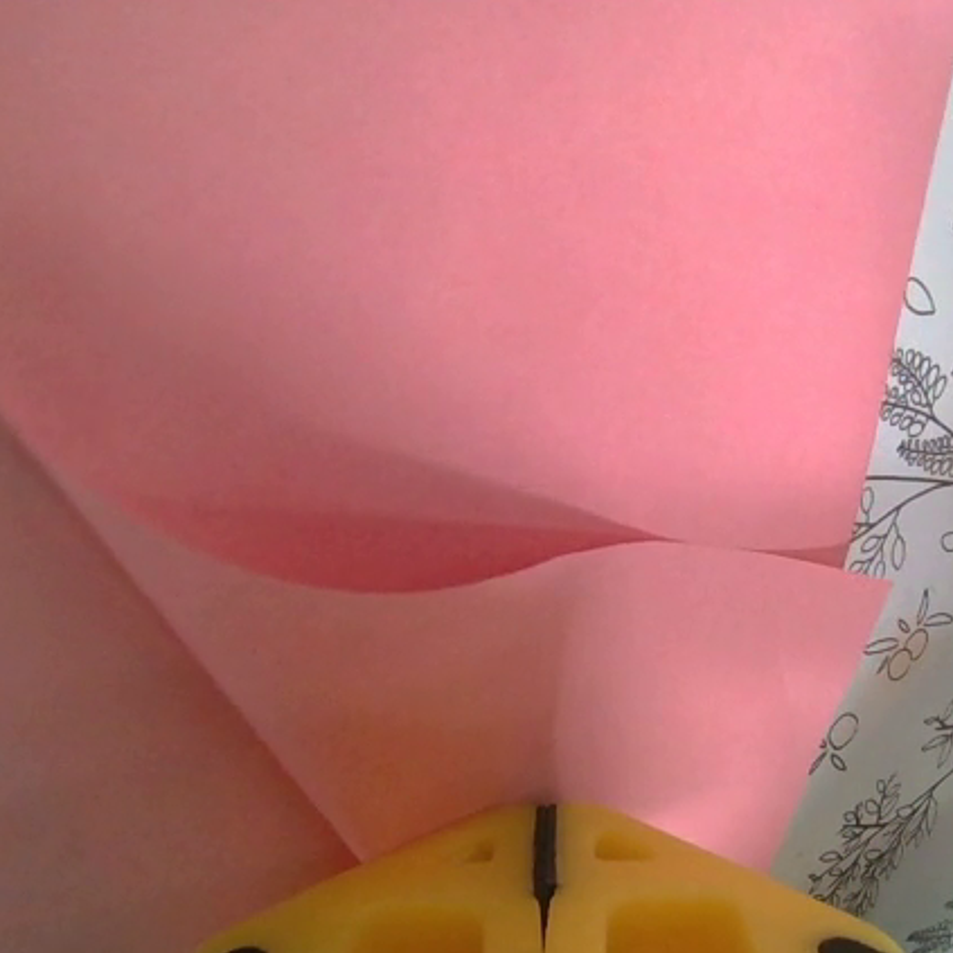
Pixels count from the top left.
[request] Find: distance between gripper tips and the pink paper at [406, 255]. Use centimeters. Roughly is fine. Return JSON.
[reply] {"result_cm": 6}
